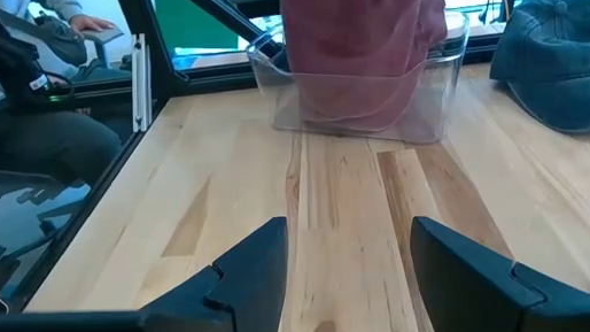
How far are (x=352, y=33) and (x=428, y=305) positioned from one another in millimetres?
349

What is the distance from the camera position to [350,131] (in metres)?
0.470

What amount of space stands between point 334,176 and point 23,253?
0.984 feet

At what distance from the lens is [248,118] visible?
0.540m

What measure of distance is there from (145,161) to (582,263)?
472mm

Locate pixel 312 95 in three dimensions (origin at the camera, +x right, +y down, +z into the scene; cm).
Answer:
(2.3, -8.5, 45.3)

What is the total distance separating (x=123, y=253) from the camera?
0.359 metres

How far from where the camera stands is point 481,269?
2.76 inches

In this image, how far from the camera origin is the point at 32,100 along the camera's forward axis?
662 millimetres

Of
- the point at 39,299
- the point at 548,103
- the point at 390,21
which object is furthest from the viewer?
the point at 548,103

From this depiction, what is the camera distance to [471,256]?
2.98 inches

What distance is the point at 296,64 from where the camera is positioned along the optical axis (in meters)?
0.442

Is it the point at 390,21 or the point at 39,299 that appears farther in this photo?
the point at 390,21

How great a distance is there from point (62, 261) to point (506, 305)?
0.400 meters

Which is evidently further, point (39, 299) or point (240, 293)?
point (39, 299)

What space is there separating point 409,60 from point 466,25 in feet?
0.370

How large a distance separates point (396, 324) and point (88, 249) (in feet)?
0.964

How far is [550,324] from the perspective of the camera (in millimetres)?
51

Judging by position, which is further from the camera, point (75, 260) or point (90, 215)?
point (90, 215)

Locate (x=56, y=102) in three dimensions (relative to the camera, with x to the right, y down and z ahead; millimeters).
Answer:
(-410, -109, 667)

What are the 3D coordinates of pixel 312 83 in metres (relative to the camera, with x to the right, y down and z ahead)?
(0.022, -0.098, 0.442)

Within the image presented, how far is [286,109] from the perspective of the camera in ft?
1.592

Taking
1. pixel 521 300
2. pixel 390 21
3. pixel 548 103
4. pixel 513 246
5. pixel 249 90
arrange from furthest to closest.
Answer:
pixel 249 90, pixel 548 103, pixel 390 21, pixel 513 246, pixel 521 300
